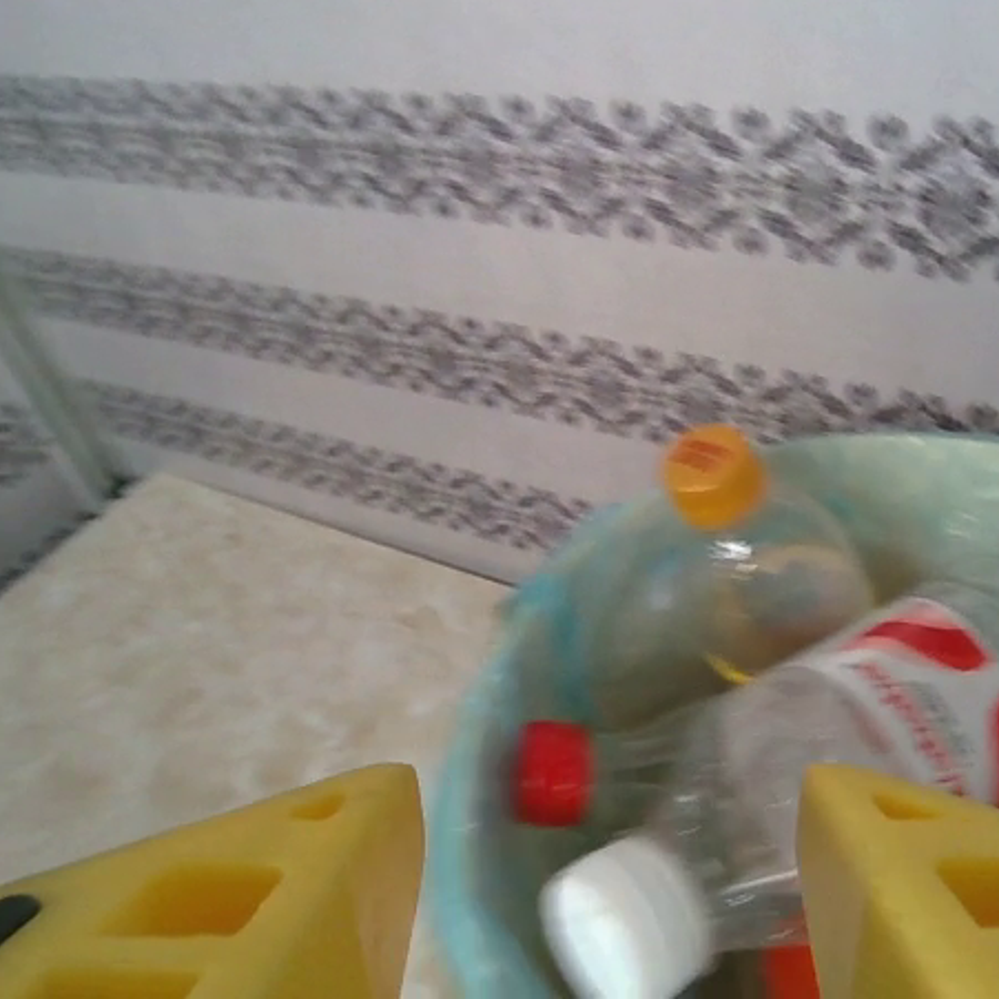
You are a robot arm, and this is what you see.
Input: In a left-right flipped copy of this picture, which side would the red cap located at (554, 749) be on relative to the orange cap located at (712, 468), left or right?
Output: Right
Input: Suppose the photo is turned upside down. Does the bottle located at (989, 678) end up nearer the top than the white cap located at (623, 911)?
Output: No
Input: Does nudging the bottle located at (989, 678) on its left side, as the camera sees it, move it farther or closer, relative to the red cap located at (554, 749)?
Output: Farther
Input: Were the photo reflected across its horizontal midline, where would the bottle located at (989, 678) end up, left or right?
Output: Right
Input: Suppose the picture is drawn on a screen starting at its top row. Which shows up first, the orange cap located at (712, 468) or the red cap located at (554, 749)?
Output: The orange cap
Input: From which side should air be blown at the orange cap located at (712, 468) to move it away from the photo's middle, left or right?
Output: Left
